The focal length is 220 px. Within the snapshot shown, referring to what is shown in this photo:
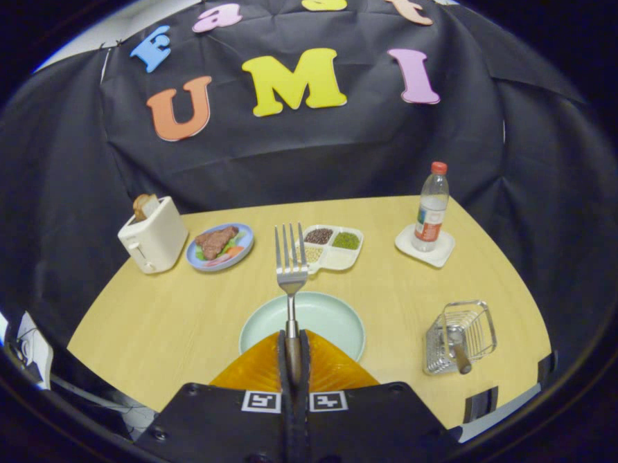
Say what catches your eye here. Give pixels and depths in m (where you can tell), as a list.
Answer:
- wire cutlery holder (462,335)
- blue dish (221,247): 0.544 m
- cream toaster (152,241): 0.437 m
- white square coaster (426,251): 0.471 m
- pale wooden table (182,320): 0.363 m
- pale green plate (336,320): 0.349 m

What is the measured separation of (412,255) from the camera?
467mm

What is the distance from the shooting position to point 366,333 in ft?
1.053

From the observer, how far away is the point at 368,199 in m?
0.769

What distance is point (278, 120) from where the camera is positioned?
2.410 ft

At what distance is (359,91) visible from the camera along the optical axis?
653mm

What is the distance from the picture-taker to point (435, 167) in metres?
0.376

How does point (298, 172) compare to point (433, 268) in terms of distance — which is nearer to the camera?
point (433, 268)

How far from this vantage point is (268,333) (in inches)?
13.18

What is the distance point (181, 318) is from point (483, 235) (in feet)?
2.610

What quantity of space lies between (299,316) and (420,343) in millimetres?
216

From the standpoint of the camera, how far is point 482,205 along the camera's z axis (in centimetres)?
80.5

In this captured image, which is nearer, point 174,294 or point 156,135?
point 174,294

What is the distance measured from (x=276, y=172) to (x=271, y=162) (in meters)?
0.054

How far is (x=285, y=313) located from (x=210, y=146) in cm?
76.6

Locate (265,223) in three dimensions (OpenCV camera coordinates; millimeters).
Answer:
(-135, -27, 682)

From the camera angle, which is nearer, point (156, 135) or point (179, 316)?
point (179, 316)

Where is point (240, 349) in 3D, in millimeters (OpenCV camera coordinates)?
(-105, 209, 286)
